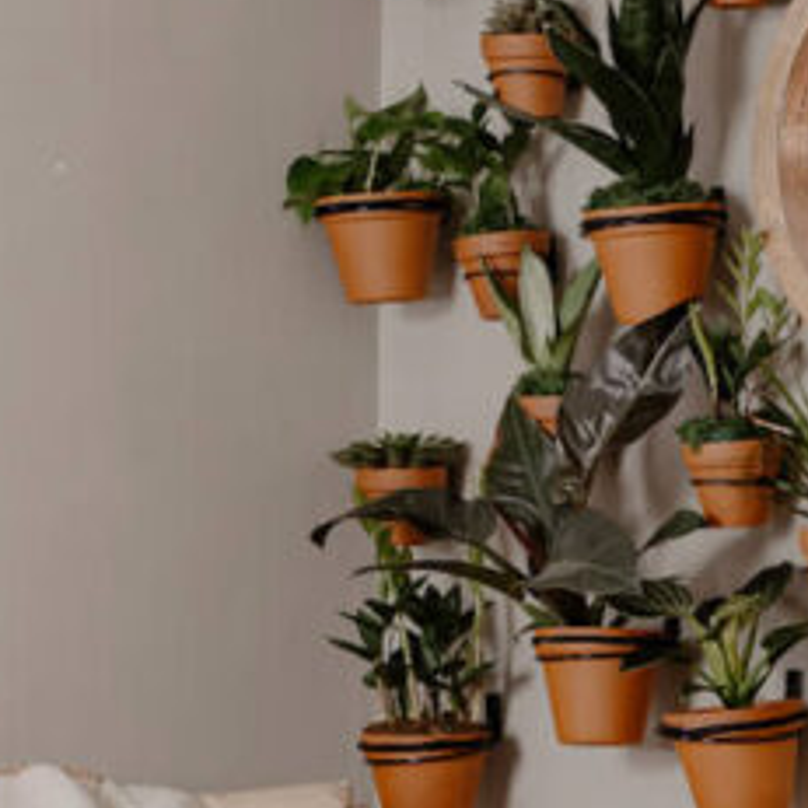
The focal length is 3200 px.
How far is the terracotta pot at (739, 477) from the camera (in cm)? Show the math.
Edge pixels: (683, 460), (784, 460)
Real size ≈ 12.0 cm
Size in the image = 784 - 683 = 101 px
Depth = focal length · real size / size in the image = 3200 · 12.0 / 101 = 380.2 cm
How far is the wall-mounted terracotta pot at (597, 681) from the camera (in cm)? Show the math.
Edge pixels: (532, 653), (664, 653)
Real size ≈ 16.1 cm
Size in the image = 664 - 532 = 132 px
Depth = focal length · real size / size in the image = 3200 · 16.1 / 132 = 390.3 cm
